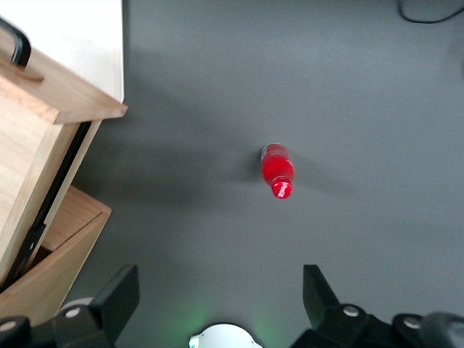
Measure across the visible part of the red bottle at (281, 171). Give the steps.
Real size ≈ 5.2 cm
Opposite edges: (262, 171), (294, 171)
Size in the image = 294 - 262 = 32 px
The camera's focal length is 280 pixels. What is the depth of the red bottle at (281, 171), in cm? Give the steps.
Distance from the camera = focal length · real size / size in the image = 280 · 5.2 / 32 = 45.5 cm
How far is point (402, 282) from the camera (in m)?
0.645
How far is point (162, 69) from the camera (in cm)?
52.5
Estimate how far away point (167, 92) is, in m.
0.538
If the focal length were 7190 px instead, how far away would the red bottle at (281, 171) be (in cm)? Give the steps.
Distance from the camera = focal length · real size / size in the image = 7190 · 5.2 / 32 = 1168.4 cm
